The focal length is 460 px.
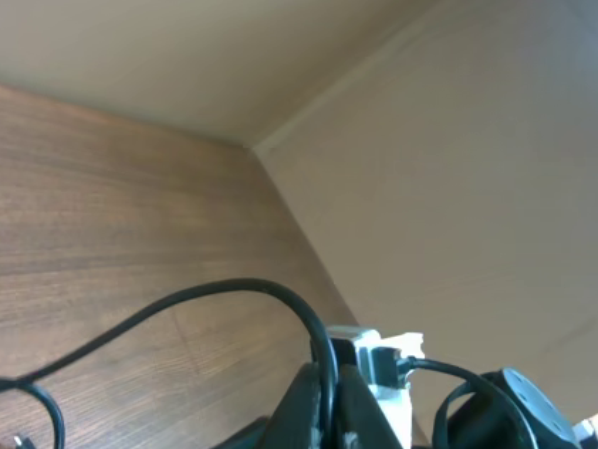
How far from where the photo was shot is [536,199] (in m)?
0.78

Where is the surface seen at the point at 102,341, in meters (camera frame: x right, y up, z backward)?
(-0.169, -0.102, -0.413)

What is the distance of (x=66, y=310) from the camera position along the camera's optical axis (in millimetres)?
424

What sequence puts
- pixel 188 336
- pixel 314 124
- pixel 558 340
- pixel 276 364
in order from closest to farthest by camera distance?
pixel 188 336 < pixel 276 364 < pixel 558 340 < pixel 314 124

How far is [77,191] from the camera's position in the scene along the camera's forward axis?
0.52 metres

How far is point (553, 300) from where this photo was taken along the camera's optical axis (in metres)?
0.77

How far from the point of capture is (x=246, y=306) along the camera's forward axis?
2.130 ft

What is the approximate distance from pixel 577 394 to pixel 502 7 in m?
0.69

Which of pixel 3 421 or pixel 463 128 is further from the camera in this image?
pixel 463 128

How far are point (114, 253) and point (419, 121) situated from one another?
0.60 m

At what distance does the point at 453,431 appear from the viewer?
0.961ft

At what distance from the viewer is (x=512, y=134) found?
0.79 meters

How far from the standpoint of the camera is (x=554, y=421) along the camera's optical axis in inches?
11.04

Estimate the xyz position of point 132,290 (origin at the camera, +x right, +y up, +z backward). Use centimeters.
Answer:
(-17.3, -6.9, -49.9)

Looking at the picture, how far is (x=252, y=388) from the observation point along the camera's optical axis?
0.56m

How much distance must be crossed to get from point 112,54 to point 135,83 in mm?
67

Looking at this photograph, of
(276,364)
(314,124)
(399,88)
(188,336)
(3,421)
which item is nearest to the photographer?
(3,421)

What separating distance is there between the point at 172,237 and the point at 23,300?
0.735 ft

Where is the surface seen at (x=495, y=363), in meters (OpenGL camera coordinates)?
(0.359, -0.253, -0.814)

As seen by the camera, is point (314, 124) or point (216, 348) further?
point (314, 124)

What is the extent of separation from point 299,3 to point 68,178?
0.40m

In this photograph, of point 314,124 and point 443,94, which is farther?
point 314,124

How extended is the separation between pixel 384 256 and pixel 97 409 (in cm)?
61.5
